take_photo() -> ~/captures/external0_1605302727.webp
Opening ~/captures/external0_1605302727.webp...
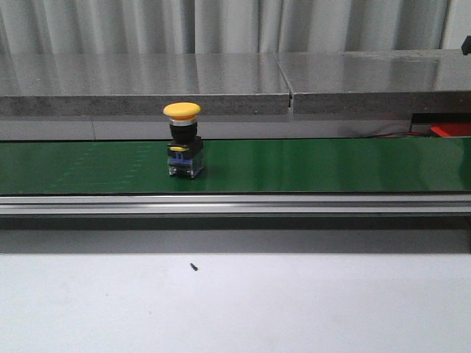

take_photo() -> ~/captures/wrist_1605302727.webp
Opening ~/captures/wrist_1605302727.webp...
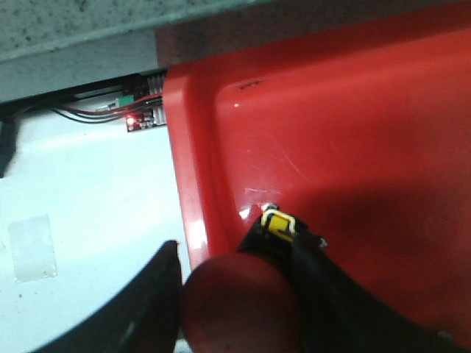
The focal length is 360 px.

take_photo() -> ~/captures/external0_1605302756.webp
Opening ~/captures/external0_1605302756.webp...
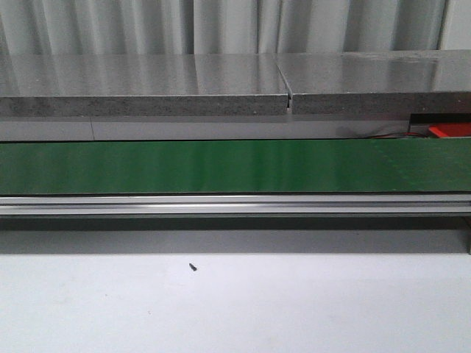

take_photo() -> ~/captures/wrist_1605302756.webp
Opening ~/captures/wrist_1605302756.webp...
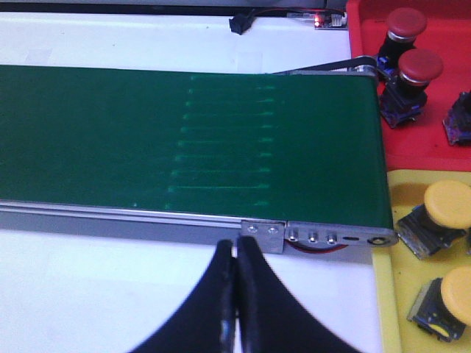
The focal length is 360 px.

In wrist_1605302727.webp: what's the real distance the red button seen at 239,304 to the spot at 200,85 Estimated: 147 millimeters.
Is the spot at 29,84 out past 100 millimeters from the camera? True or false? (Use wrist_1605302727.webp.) true
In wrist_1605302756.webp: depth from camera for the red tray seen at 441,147 Depth: 370 millimeters.
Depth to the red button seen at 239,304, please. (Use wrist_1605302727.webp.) Roughly 93 millimeters.
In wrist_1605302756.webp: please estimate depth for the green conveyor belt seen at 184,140 Maybe 313 millimeters.
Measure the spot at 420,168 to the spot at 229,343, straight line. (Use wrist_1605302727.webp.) I get 164 millimeters.
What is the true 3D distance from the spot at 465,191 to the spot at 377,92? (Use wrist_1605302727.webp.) Best guess: 74 millimeters.
